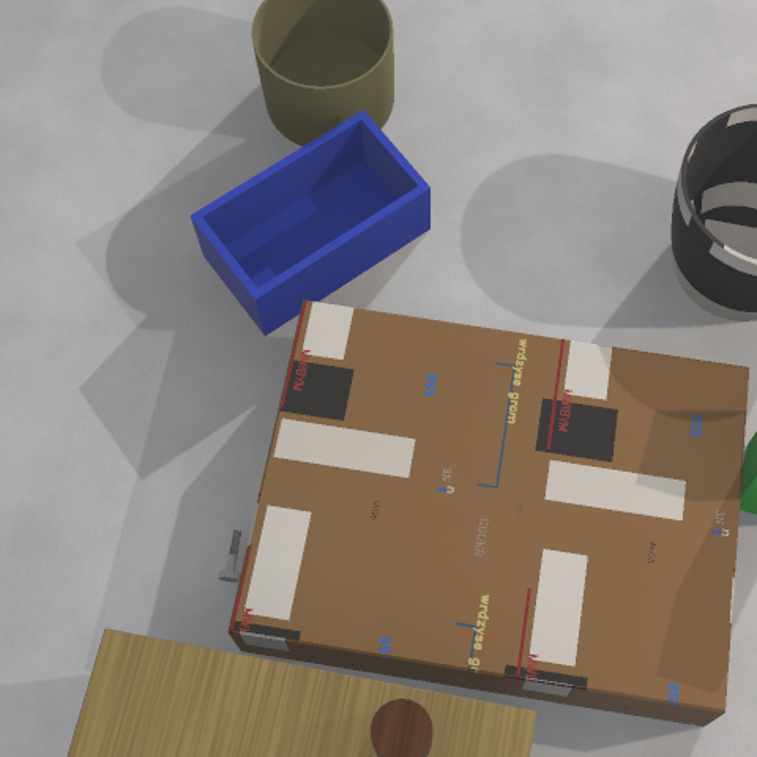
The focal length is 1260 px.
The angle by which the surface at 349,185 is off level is 0°.
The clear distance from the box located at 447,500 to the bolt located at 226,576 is 0.5 centimeters.
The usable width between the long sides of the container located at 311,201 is 3.5 centimeters.
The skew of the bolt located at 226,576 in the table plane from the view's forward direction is 12°.
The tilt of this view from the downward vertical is 23°.
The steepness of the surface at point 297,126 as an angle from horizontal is 89°.
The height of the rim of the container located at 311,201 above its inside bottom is 2.7 centimeters.
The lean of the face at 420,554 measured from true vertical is 90°.
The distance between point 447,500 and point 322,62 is 19.6 centimeters.
